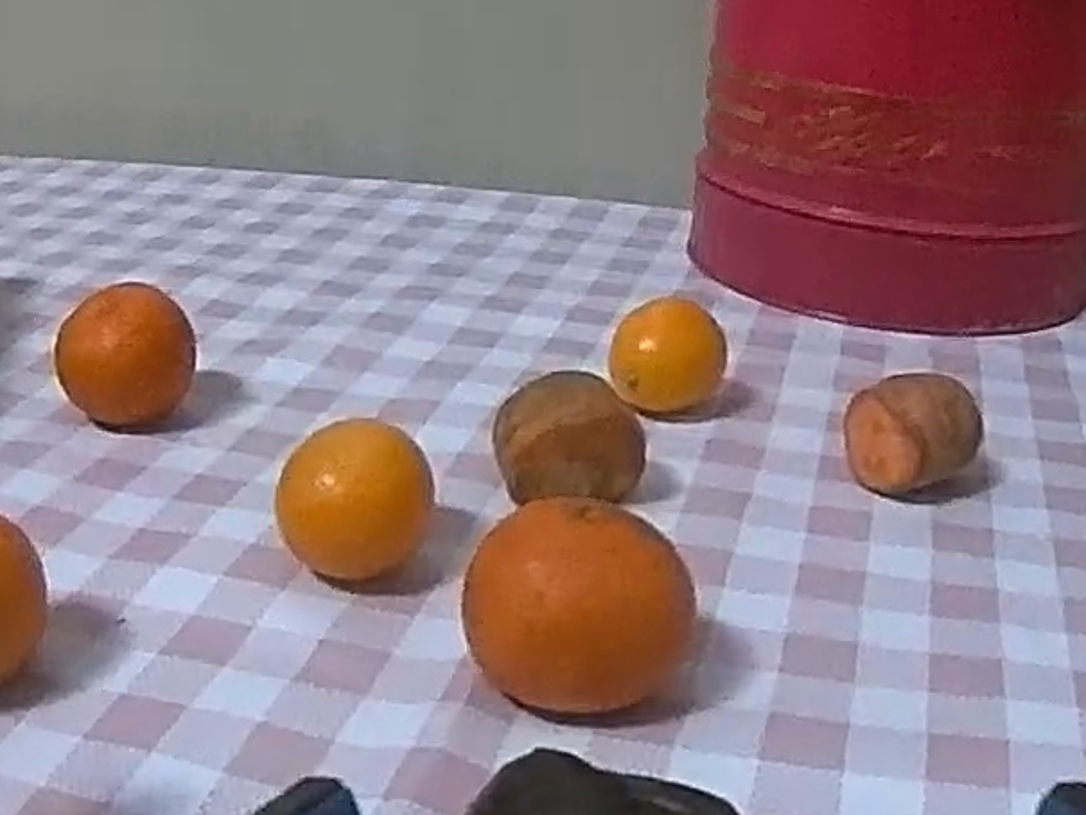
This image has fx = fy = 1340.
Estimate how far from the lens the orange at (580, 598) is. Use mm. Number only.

228

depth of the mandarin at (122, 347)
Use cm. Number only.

32

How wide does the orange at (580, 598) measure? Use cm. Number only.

4

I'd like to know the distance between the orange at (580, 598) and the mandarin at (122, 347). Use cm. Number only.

17

